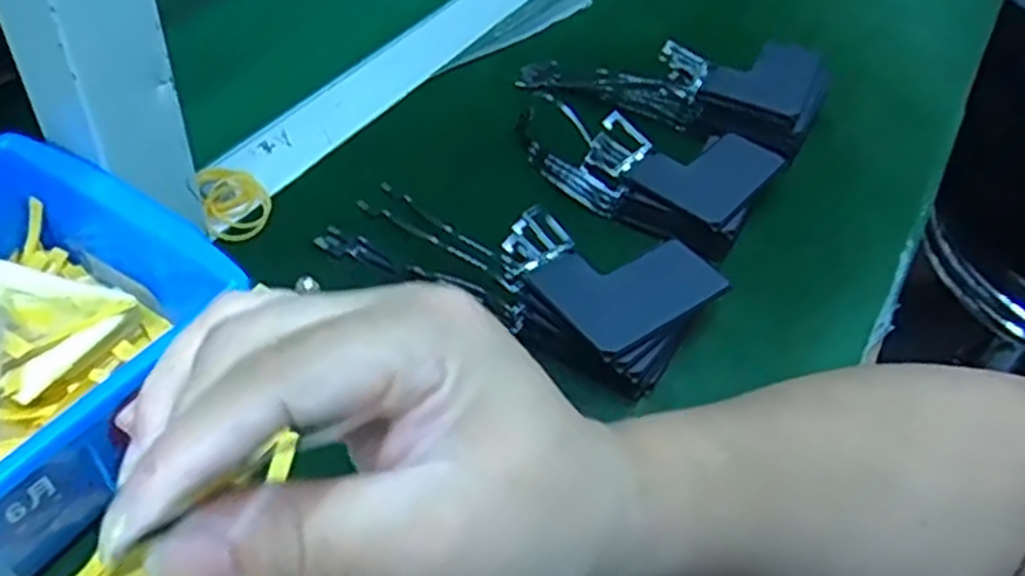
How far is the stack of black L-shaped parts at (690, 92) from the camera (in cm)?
49.7
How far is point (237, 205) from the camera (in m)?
0.402
